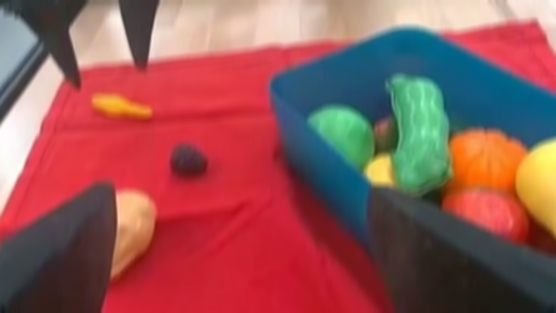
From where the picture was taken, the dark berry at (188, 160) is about 13.7in away.
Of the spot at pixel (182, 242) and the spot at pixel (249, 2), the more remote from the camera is the spot at pixel (249, 2).
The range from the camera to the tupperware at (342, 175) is 10.7in.
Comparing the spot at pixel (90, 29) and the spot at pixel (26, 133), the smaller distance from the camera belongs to the spot at pixel (26, 133).
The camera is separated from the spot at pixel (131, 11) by 15.4in.
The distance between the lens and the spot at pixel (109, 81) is 18.0in.
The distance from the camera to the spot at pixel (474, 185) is 11.6in.
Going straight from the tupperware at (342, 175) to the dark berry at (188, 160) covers 4.9in.
